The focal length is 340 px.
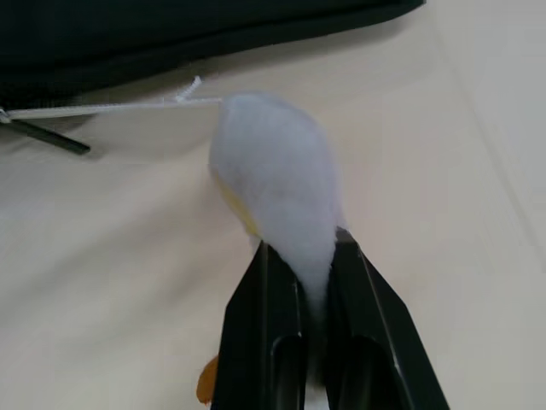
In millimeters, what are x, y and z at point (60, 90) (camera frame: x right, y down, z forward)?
(-68, -37, 107)

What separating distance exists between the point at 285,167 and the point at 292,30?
0.084 m

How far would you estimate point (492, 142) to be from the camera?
18.4cm

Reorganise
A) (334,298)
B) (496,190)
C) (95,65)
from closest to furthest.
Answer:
(334,298)
(95,65)
(496,190)

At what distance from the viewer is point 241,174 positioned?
0.274 ft

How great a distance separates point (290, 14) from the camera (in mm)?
127

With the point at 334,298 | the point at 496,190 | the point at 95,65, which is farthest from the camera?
the point at 496,190

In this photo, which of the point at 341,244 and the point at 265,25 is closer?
the point at 341,244

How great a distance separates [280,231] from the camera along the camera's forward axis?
6.8cm

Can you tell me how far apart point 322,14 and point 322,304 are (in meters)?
0.121

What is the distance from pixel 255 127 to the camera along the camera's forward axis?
0.086 metres

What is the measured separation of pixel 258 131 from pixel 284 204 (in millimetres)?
24

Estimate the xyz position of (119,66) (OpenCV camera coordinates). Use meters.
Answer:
(-0.050, -0.044, 0.107)

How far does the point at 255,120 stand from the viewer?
0.089 m

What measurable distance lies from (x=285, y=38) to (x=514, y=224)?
0.159 m

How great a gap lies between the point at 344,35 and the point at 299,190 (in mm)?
114

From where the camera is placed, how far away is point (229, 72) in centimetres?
12.3

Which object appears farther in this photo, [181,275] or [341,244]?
[181,275]

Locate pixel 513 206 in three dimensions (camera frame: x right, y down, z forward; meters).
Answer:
(0.134, 0.001, 0.184)

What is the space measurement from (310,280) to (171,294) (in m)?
0.061

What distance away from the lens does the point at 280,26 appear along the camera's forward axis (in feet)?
0.415

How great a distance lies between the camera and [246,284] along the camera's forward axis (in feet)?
0.206

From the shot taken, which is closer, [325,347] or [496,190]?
[325,347]
